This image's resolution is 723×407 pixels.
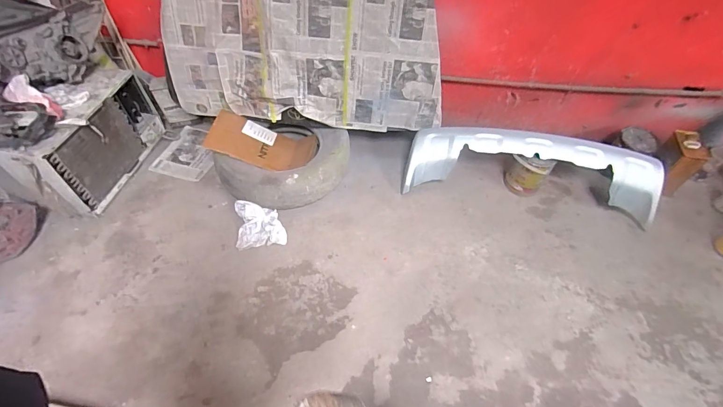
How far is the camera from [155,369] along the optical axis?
1.191m

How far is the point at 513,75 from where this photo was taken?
1.570 meters

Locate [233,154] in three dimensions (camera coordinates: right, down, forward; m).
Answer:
(-0.554, -0.211, 1.585)

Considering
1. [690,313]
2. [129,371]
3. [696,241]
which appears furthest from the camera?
[696,241]

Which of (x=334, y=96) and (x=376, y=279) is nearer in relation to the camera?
(x=376, y=279)

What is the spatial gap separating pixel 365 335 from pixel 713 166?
1760 millimetres

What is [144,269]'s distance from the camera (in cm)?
141.0

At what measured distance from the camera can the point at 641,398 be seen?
1.167 metres

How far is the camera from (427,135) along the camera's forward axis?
1.635 meters

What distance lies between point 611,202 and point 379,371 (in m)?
1.171

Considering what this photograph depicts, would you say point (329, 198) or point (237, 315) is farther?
point (329, 198)

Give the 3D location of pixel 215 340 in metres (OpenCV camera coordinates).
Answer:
(-0.503, 0.472, 1.264)

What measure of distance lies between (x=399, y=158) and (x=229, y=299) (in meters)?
0.982

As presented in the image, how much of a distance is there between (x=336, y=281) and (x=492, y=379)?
0.624 meters

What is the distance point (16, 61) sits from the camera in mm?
1330

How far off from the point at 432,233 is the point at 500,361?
0.529 m

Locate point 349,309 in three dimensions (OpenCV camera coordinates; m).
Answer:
(-0.043, 0.385, 1.334)

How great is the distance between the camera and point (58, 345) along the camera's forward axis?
122.2 cm

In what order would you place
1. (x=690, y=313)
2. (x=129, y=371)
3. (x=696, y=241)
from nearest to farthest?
1. (x=129, y=371)
2. (x=690, y=313)
3. (x=696, y=241)

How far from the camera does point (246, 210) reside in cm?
153.4

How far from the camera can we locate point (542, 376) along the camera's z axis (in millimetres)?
1210

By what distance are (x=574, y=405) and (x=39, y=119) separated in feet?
6.562

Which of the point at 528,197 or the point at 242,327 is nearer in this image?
the point at 242,327
